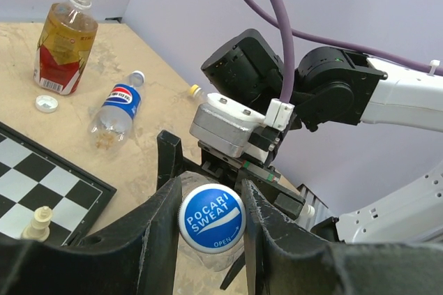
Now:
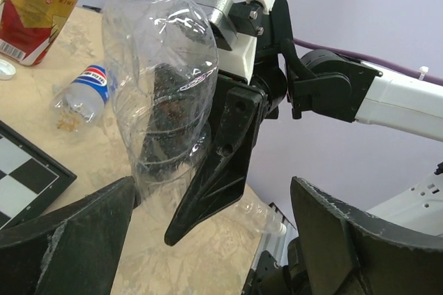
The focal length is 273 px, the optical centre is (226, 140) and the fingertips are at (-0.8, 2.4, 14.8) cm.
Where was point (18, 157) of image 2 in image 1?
[69, 181]
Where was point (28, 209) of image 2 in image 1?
[83, 223]
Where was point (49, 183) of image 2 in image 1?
[96, 198]
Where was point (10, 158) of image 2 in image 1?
[64, 183]
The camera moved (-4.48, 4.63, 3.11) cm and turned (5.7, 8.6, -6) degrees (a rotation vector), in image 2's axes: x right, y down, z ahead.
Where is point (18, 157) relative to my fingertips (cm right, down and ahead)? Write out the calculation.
In image 1: (69, 181)
Lens distortion: small
With the camera's turn undone = (69, 181) rotated by (-5.7, -8.6, 6) degrees = (0, 194)
Shift in y = 194 - 157 = 37 px
Pixels from centre = 194 - 140 = 54 px
Depth = (focal length * move down - pixels from centre * move ahead) / shift = (273 * 4.63 - 54 * 3.11) / 37 = (1263.99 - 167.94) / 37 = 1096.05 / 37 = 29.6 cm
Right of the camera ~ -22.9 cm
Down from the camera ~ 1.9 cm
From the fingertips = (right, down, depth) - fingertips = (-22.9, 1.9, 29.6) - (-0.8, 2.4, 14.8) = (-22.1, -0.5, 14.8) cm
Between the fingers? no
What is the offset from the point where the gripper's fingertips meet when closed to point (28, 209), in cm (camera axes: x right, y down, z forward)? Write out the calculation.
In image 1: (83, 223)
Lens distortion: small
With the camera's turn undone = (83, 223) rotated by (-5.7, -8.6, 6) degrees = (8, 244)
Shift in y = 244 - 209 = 35 px
Pixels from centre = 244 - 140 = 104 px
Depth = (focal length * move down - pixels from centre * move ahead) / shift = (273 * 4.63 - 104 * 3.11) / 35 = (1263.99 - 323.44) / 35 = 940.55 / 35 = 26.9 cm
Right of the camera ~ -19.8 cm
Down from the camera ~ 6.8 cm
From the fingertips = (right, down, depth) - fingertips = (-19.8, 6.8, 26.9) - (-0.8, 2.4, 14.8) = (-19.0, 4.4, 12.1) cm
Between the fingers? no
